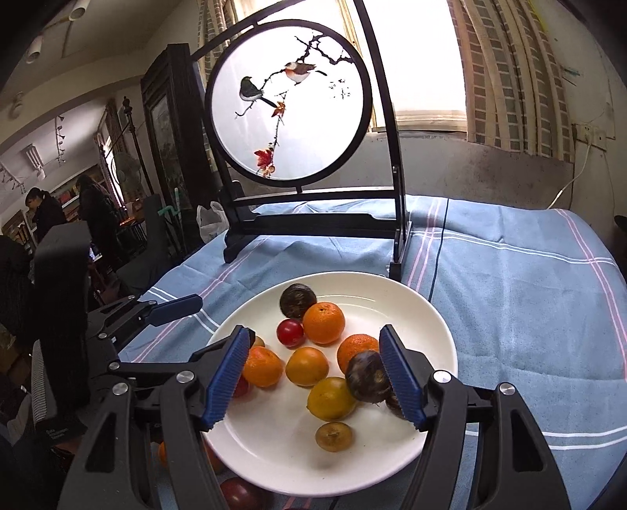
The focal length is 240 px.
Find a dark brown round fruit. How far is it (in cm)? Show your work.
Location: (297, 298)
Edge pixels: (285, 315), (308, 286)
Apparent size = √((308 − 285)² + (315 − 286)²) = 37 px
Real size ≈ 4.2 cm
Depth = focal length × real size ÷ apparent size = 240 × 4.2 ÷ 37 = 27.2 cm
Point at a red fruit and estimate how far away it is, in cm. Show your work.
Location: (290, 333)
Edge pixels: (277, 337), (303, 329)
Apparent size = √((303 − 277)² + (337 − 329)²) = 27 px
Real size ≈ 3.0 cm
Depth = focal length × real size ÷ apparent size = 240 × 3.0 ÷ 27 = 26.7 cm
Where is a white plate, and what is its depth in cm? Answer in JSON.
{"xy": [264, 438], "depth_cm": 17.2}
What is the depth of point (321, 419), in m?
0.169
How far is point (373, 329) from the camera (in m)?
0.253
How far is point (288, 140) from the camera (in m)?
0.349
